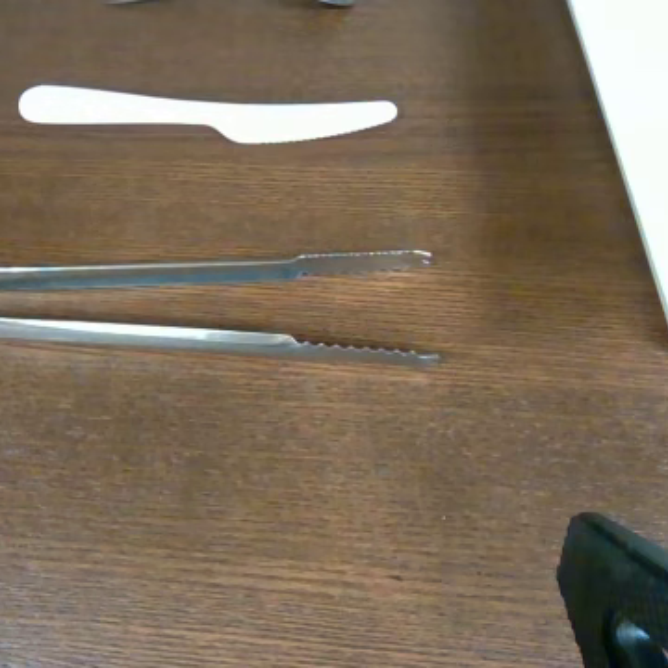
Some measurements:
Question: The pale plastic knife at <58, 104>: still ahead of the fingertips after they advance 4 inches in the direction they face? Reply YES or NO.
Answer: YES

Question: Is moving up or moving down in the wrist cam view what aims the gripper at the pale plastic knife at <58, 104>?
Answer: Up

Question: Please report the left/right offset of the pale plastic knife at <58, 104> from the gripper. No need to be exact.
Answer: Left by 4 inches

